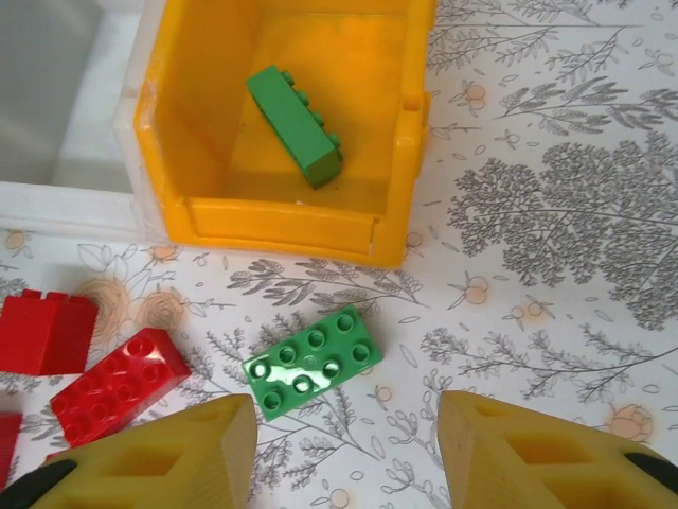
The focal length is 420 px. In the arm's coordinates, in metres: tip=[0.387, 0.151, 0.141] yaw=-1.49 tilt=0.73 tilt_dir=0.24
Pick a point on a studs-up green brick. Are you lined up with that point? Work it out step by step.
Studs-up green brick: pixel (323, 355)
Spot straight below the gripper: (378, 389)
Gap right in the image ≈ -0.025 m
Gap up in the image ≈ 0.017 m
Image right, in the arm's axes = (cos(yaw), sin(yaw)) = (cos(-1.49), sin(-1.49)) = (0.081, -0.997)
Image up, in the arm's axes = (-sin(yaw), cos(yaw)) = (0.997, 0.081)
Move = gap right × image right + gap up × image up = -0.025 × (0.081, -0.997) + 0.017 × (0.997, 0.081) = (0.015, 0.026) m
Goal = tip + move = (0.387, 0.151) + (0.015, 0.026) = (0.402, 0.177) m
Distance to move = √(0.015² + 0.026²) = 0.030 m
Lined up (within 0.02 m)? 0.030 ≥ 0.02, so no
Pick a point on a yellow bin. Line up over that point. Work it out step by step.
Yellow bin: pixel (229, 188)
Spot straight below the gripper: (378, 389)
Gap right in the image ≈ -0.083 m
Gap up in the image ≈ 0.115 m
Image right, in the arm's axes = (cos(yaw), sin(yaw)) = (cos(-1.49), sin(-1.49)) = (0.081, -0.997)
Image up, in the arm's axes = (-sin(yaw), cos(yaw)) = (0.997, 0.081)
Move = gap right × image right + gap up × image up = -0.083 × (0.081, -0.997) + 0.115 × (0.997, 0.081) = (0.108, 0.092) m
Goal = tip + move = (0.387, 0.151) + (0.108, 0.092) = (0.495, 0.243) m
Distance to move = √(0.108² + 0.092²) = 0.142 m
Lined up to begin with (within 0.02 m)? 0.142 ≥ 0.02, so no
